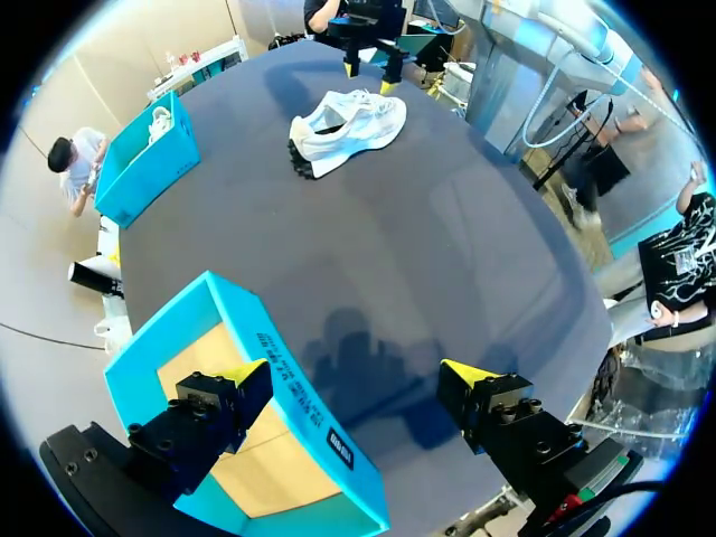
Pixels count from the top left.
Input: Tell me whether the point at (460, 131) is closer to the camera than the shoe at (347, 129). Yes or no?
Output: no
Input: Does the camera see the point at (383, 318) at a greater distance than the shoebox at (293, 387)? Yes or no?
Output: yes
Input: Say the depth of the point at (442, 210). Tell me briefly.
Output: Estimated at 40.9 cm.
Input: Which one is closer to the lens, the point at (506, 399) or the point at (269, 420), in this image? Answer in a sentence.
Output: The point at (506, 399) sits closer.
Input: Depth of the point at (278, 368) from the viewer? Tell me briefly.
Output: 25.4 cm, roughly.
